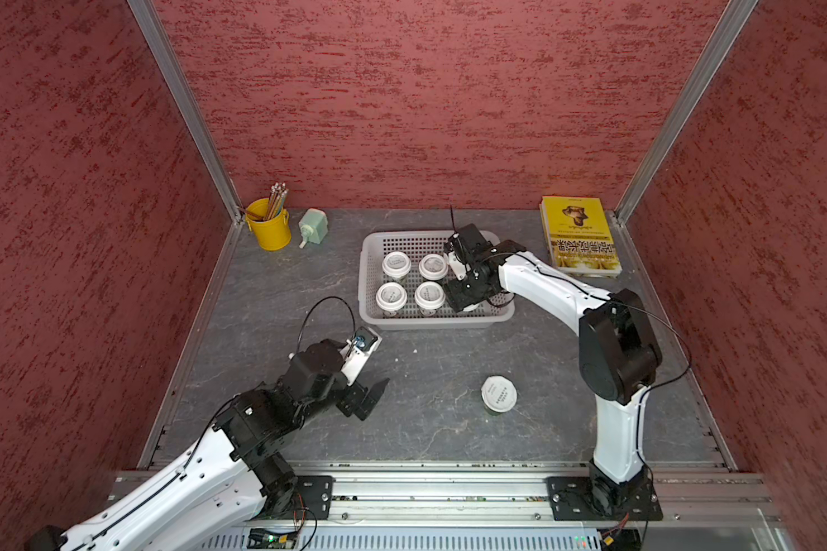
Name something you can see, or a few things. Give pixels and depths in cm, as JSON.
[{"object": "aluminium base rail", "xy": [731, 494], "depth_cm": 77.3}, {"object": "yellow pencil cup", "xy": [273, 234], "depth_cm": 110.5}, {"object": "yellow book", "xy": [578, 233], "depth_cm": 113.4}, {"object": "pencils bunch", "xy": [277, 195], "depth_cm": 104.2}]
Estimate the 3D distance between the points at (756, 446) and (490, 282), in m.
0.636
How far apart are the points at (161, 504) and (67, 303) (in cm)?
39.6
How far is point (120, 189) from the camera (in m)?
0.774
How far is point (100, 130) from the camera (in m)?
0.724
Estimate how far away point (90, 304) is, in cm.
70.0
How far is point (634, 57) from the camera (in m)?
0.906
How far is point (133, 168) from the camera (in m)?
0.811
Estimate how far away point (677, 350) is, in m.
1.010
